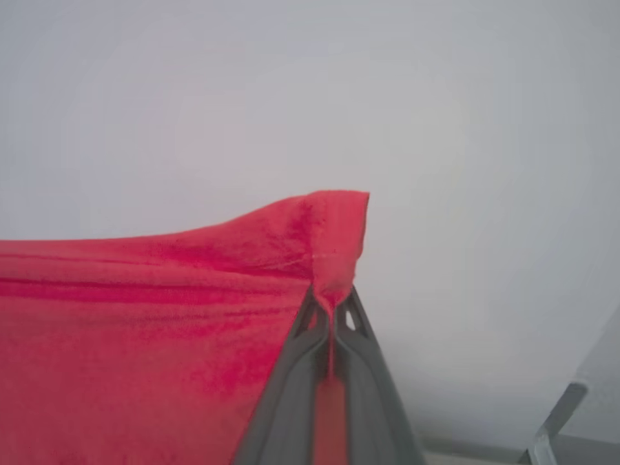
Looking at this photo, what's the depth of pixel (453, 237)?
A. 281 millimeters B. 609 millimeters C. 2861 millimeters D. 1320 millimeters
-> A.
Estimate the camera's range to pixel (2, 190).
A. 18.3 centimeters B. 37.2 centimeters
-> B.
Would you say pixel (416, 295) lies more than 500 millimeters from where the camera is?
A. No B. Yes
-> A.
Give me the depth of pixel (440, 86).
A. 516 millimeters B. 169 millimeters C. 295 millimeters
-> C.
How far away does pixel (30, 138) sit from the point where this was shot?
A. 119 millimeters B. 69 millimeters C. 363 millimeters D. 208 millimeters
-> C.
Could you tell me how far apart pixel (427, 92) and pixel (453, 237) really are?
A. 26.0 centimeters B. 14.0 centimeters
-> B.
